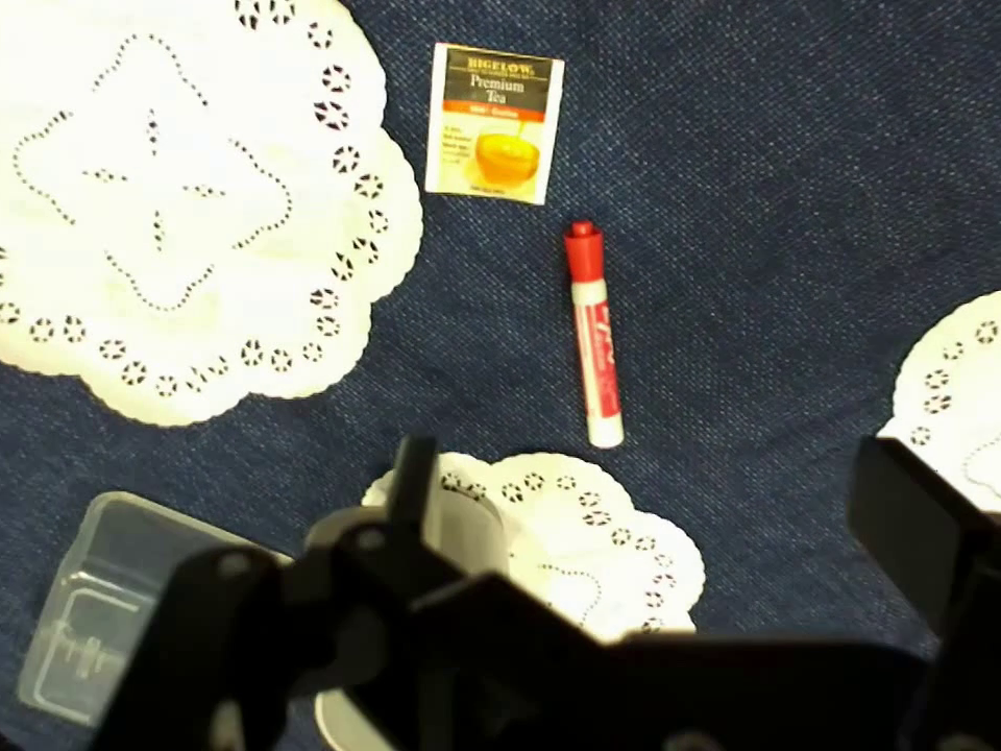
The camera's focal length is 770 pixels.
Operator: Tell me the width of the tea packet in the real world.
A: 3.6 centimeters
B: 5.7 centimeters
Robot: B
